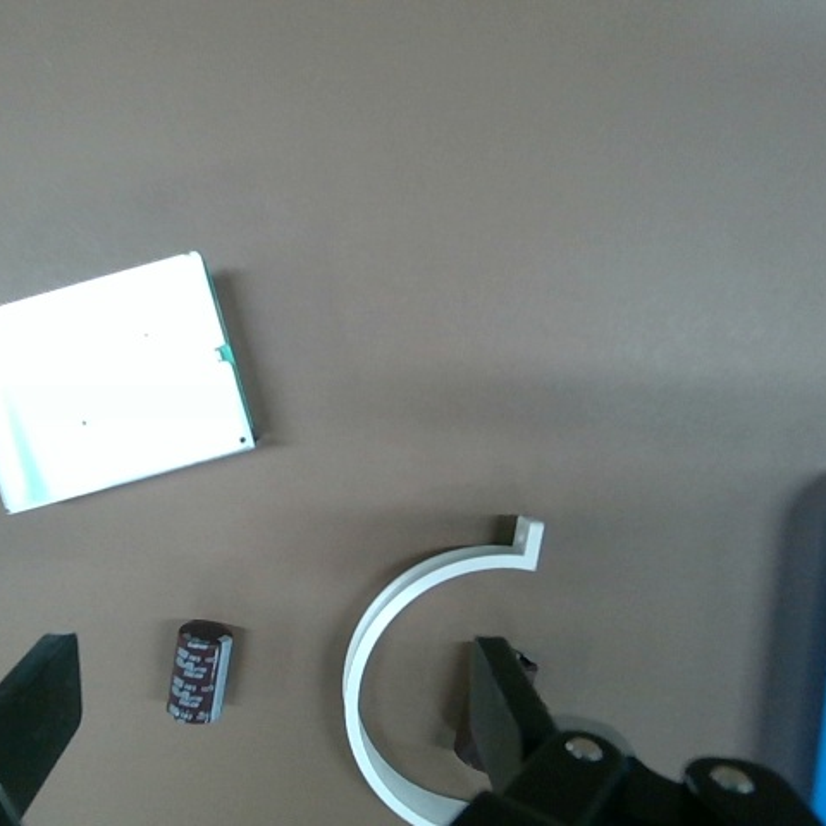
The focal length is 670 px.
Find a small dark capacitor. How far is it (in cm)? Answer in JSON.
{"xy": [198, 671], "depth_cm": 35.3}
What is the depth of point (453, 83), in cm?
35.0
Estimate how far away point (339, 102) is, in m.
0.351
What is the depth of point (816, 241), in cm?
35.7
